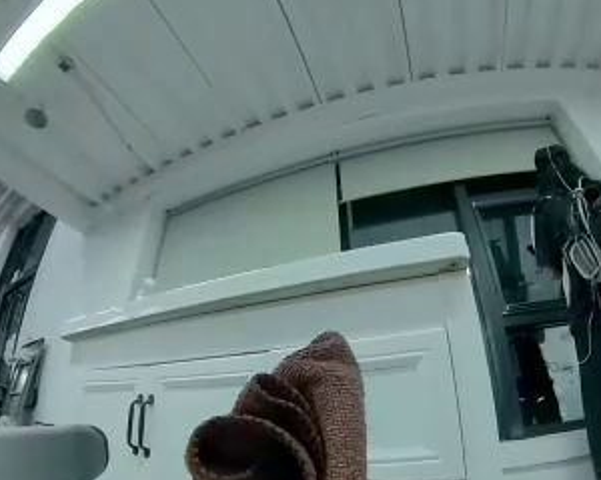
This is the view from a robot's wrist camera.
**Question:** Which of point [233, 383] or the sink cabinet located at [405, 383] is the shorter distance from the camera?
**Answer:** the sink cabinet located at [405, 383]

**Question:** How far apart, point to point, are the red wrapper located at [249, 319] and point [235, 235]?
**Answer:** I don't see a red wrapper.

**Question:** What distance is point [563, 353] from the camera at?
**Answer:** ~1.18m

